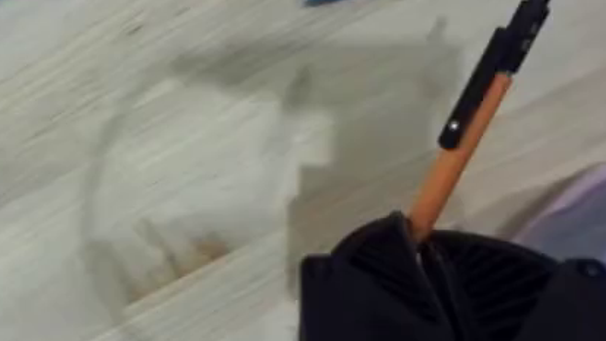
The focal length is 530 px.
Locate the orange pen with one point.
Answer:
[479, 98]

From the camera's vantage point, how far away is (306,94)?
333mm

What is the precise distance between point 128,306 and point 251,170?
118mm

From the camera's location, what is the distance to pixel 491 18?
1.100ft

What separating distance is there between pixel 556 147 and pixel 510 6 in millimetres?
92

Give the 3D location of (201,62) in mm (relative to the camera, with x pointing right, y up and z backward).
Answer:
(-62, 66, -330)

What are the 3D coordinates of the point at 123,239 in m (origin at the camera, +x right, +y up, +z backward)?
(-0.113, -0.043, -0.332)

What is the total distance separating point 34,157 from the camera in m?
0.329

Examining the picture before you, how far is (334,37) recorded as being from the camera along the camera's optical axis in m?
0.332

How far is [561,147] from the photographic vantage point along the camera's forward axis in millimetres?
341

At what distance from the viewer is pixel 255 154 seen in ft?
1.094

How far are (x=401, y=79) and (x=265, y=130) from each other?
0.090 metres

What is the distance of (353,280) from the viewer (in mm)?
142

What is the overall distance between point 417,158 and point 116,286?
0.680ft

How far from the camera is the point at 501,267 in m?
0.151
